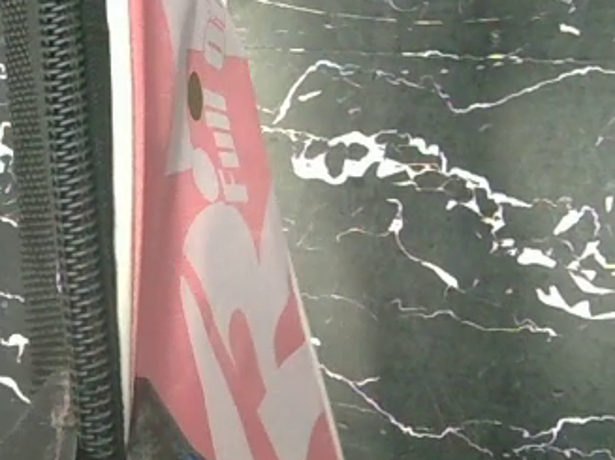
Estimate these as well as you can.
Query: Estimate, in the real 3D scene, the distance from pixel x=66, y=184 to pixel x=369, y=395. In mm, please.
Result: 313 millimetres.
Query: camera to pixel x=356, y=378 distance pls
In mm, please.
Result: 398 millimetres.
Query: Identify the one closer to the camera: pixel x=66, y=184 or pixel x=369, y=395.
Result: Pixel x=66, y=184.
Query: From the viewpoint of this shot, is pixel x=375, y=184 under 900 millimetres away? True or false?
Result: True.
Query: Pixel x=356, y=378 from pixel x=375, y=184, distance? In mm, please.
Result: 92 millimetres.
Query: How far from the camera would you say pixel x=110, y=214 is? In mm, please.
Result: 102 millimetres.
